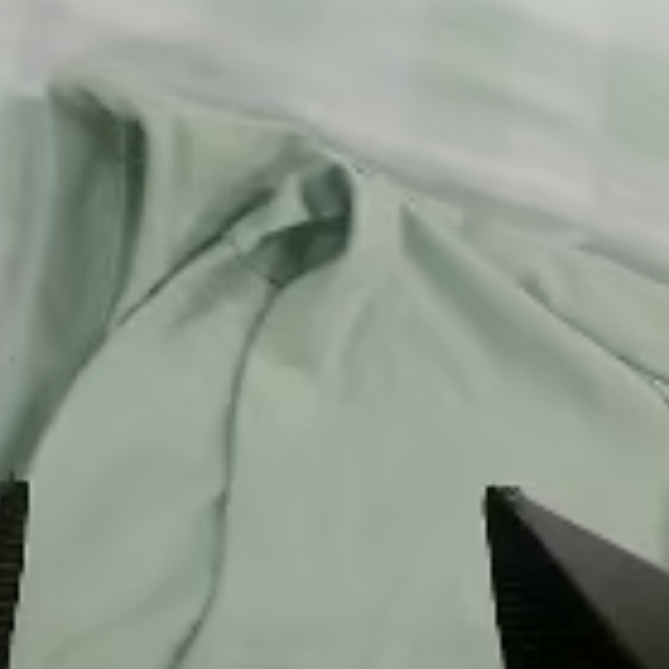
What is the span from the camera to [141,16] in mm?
339

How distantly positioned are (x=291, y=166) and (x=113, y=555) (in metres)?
0.127

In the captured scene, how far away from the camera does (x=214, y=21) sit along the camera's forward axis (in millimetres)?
350

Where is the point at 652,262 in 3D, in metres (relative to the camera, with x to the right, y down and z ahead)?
(0.116, -0.026, 0.429)

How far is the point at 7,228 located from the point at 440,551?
0.172 metres

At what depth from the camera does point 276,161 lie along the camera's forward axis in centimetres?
35.2

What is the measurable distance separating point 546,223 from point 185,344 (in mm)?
143

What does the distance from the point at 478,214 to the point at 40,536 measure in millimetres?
181

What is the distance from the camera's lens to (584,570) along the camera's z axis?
0.322 ft

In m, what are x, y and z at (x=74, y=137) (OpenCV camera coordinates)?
(-0.074, -0.057, 0.329)

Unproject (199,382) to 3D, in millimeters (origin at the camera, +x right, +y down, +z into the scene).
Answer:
(-39, 14, 337)

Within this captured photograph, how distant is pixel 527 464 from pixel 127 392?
146 mm

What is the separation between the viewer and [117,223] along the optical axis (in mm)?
330

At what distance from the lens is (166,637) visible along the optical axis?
336 millimetres

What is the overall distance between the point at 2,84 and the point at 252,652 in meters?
0.182

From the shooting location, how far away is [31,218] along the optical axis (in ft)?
1.057

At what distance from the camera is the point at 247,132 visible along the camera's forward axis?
0.350 metres

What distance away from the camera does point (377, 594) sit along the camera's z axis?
1.212ft
